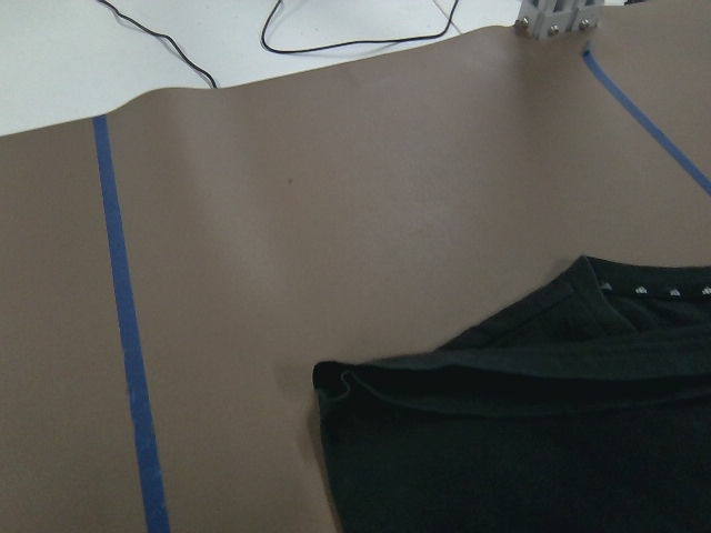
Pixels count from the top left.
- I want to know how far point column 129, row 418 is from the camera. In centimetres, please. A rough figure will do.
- 25 cm
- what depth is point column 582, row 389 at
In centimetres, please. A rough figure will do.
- 27 cm
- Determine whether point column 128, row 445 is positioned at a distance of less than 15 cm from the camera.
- no
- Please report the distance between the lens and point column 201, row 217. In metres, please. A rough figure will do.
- 0.32 m
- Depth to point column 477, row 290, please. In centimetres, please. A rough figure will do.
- 31 cm
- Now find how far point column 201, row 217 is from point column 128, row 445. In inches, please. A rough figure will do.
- 6 in
